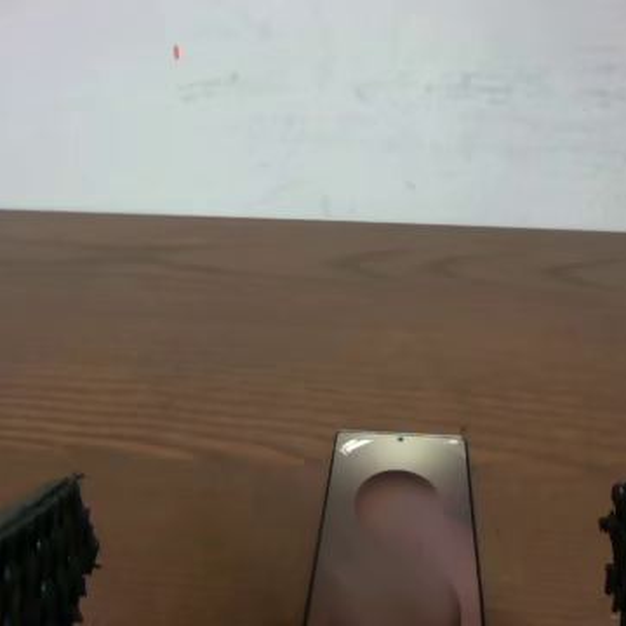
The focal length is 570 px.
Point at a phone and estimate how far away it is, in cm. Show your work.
Position in the image: (397, 562)
Endpoints: (320, 528), (473, 528)
Size in the image = 473 - 320 = 153 px
True size: about 7.8 cm
Distance from the camera = focal length * true size / size in the image = 570 * 7.8 / 153 = 29.1 cm
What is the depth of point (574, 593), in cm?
25.9
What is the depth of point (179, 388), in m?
0.37
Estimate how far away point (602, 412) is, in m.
0.36
